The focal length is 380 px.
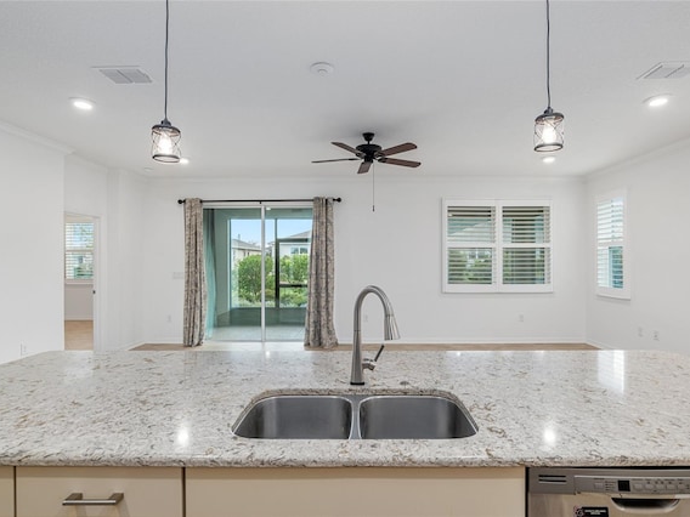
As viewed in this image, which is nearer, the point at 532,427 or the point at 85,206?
the point at 532,427

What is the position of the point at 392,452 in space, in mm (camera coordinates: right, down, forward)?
(117, 470, 921)

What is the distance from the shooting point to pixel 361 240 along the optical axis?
6.13 meters

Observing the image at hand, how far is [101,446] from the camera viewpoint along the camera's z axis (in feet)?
3.16

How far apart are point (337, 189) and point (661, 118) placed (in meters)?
4.07

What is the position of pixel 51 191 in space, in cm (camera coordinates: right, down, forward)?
(-334, -77, 447)

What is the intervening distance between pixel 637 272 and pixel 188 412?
18.9 ft

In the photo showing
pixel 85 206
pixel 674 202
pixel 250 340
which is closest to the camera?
pixel 674 202

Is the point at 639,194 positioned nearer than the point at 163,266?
Yes

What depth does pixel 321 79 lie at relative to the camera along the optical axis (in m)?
2.79

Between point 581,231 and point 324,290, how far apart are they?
4.24 metres

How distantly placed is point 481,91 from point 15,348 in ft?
16.8

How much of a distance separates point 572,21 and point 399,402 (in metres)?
2.23

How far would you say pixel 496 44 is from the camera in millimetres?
2311

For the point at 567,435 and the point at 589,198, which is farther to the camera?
the point at 589,198

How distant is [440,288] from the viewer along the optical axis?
240 inches

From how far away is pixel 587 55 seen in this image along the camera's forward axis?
2402 millimetres

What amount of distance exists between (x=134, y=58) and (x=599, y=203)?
20.1 ft

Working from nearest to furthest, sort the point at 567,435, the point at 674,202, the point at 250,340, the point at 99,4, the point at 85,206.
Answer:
the point at 567,435, the point at 99,4, the point at 674,202, the point at 85,206, the point at 250,340

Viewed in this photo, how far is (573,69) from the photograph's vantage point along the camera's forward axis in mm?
2590

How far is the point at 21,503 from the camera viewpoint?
0.95 meters

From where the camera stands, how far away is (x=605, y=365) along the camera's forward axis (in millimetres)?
1627

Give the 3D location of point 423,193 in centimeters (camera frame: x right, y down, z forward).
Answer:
(127, -105, 611)
